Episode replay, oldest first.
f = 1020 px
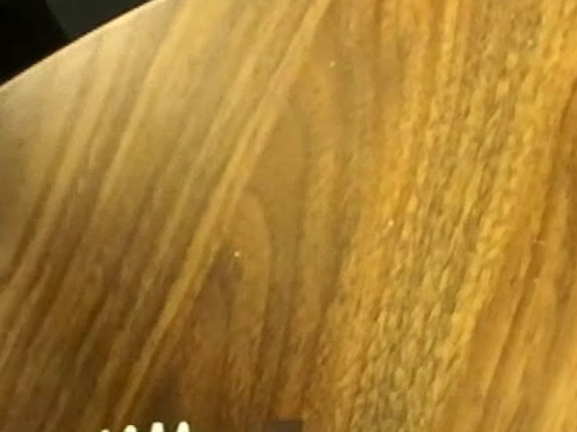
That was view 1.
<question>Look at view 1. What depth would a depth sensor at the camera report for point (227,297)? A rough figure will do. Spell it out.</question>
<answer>ten inches</answer>
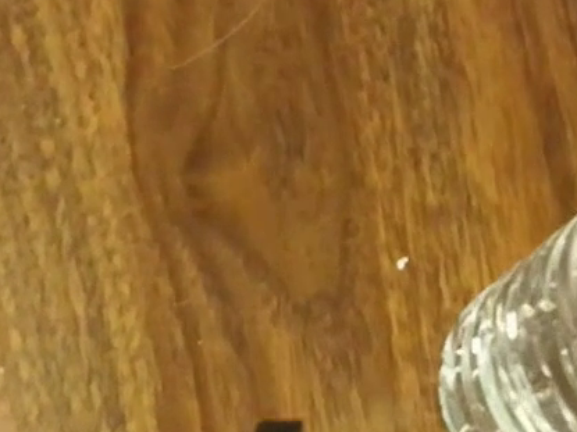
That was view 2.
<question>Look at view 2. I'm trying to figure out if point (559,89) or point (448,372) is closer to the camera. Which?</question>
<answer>point (448,372)</answer>
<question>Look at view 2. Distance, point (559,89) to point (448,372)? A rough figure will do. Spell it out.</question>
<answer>four inches</answer>
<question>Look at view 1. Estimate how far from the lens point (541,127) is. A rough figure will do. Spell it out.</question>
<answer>eleven inches</answer>
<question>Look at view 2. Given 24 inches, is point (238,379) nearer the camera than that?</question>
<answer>yep</answer>
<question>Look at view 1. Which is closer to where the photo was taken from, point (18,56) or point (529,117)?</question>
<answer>point (529,117)</answer>
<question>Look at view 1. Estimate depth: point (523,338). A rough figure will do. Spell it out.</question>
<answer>eleven inches</answer>
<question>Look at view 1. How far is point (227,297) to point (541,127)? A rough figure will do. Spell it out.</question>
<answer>four inches</answer>
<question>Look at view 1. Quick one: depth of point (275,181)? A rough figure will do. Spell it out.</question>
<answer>eleven inches</answer>
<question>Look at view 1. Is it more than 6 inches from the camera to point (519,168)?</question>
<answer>yep</answer>
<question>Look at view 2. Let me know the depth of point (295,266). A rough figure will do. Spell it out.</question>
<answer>eleven inches</answer>
